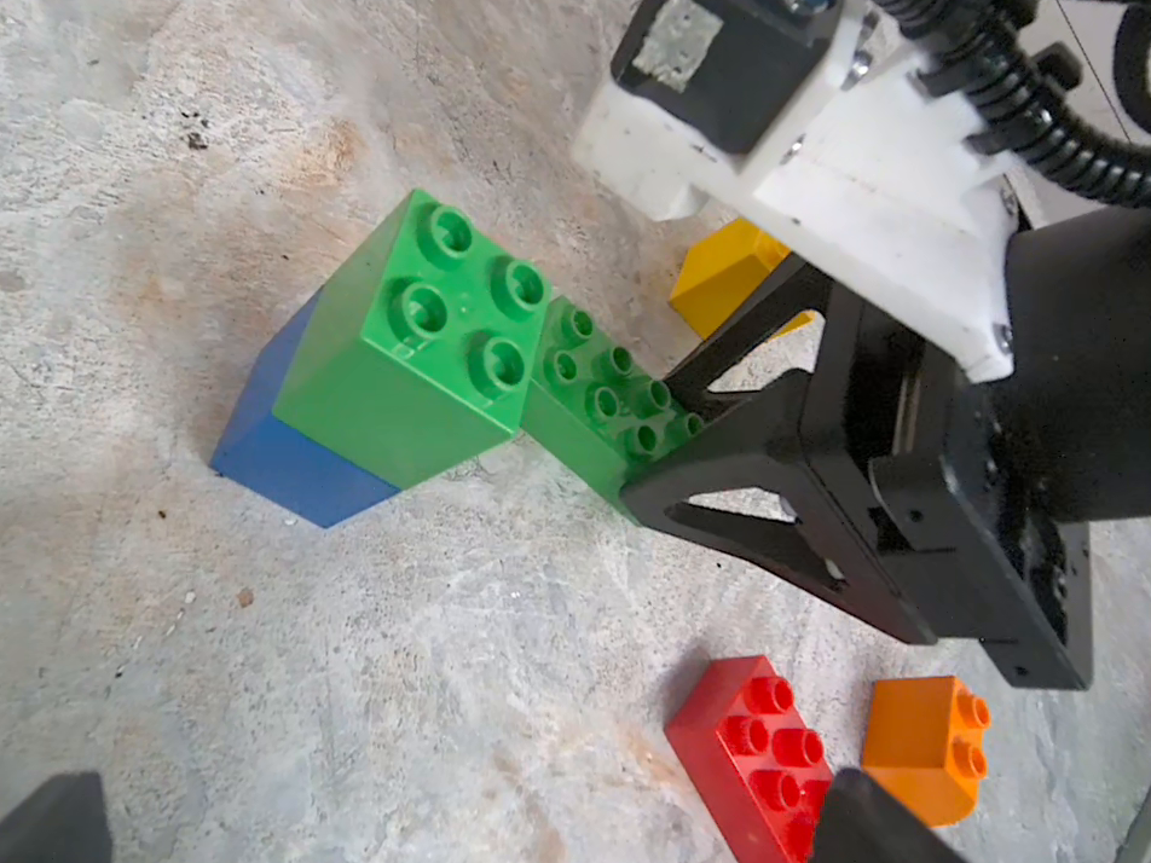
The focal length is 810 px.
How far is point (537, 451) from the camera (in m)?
0.229
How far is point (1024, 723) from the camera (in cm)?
31.9
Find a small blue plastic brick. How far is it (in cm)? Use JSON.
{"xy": [269, 457], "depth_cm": 16.3}
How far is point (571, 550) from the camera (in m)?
0.224
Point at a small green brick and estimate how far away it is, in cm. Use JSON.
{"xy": [406, 381], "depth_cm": 12.7}
